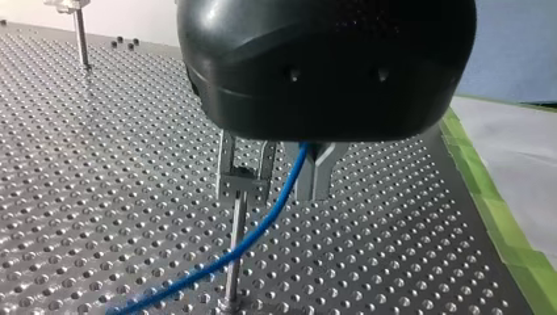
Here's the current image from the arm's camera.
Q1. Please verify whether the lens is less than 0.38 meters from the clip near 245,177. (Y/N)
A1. Y.

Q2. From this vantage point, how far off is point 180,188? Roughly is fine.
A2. Approx. 0.41 meters.

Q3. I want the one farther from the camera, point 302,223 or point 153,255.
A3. Point 302,223.

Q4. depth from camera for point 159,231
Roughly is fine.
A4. Approx. 0.35 meters.

